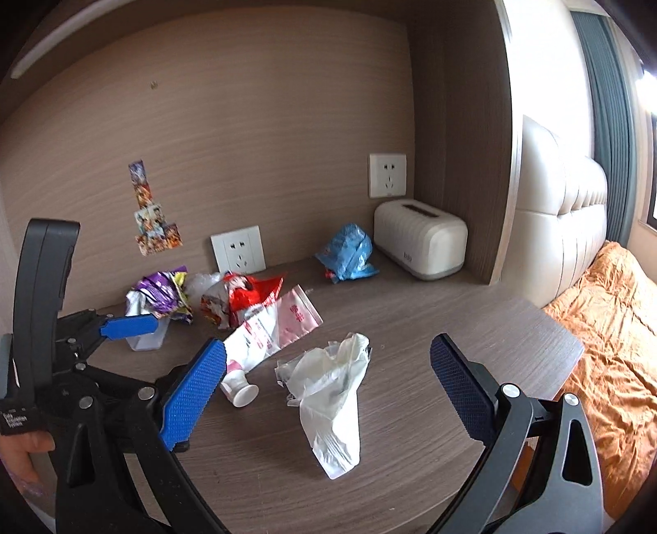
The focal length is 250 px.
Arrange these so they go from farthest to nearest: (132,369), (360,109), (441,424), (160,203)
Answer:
1. (360,109)
2. (160,203)
3. (132,369)
4. (441,424)

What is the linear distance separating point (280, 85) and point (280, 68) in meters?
0.033

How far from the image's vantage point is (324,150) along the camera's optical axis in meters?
0.404

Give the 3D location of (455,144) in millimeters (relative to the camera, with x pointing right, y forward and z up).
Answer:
(220, 358, 217)

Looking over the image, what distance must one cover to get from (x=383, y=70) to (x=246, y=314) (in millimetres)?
481

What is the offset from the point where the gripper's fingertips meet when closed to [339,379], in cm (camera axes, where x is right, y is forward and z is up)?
(0.8, 5.8, -4.9)

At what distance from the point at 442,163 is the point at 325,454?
1.535 feet

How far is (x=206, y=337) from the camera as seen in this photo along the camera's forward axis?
305 millimetres

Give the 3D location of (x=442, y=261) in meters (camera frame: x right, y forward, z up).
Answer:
(0.184, 0.374, 0.014)

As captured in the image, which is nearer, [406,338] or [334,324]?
[406,338]

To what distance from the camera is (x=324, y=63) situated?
1.068ft

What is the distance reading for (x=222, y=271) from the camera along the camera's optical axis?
1.398ft

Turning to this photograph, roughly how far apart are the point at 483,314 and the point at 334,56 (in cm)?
48.5

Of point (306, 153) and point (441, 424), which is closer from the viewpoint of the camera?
point (441, 424)

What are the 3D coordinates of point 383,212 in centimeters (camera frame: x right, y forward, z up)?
(10.3, 45.3, 10.8)

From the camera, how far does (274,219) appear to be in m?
0.431

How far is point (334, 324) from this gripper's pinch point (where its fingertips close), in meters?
0.196

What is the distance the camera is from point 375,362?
26.2 centimetres

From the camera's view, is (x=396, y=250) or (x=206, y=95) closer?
(x=206, y=95)

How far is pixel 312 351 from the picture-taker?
8.39 inches

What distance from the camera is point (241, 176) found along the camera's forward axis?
0.376 m

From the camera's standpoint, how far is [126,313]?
238mm

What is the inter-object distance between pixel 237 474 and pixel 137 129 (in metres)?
0.472

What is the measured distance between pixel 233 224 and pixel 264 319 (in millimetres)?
209

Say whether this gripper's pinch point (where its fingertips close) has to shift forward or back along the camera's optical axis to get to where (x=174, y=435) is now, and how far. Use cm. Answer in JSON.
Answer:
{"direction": "back", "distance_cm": 7.1}

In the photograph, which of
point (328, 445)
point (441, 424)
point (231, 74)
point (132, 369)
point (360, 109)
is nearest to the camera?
point (328, 445)

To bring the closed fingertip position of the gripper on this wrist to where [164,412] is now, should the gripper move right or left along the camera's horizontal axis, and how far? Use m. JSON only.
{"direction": "left", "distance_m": 0.053}
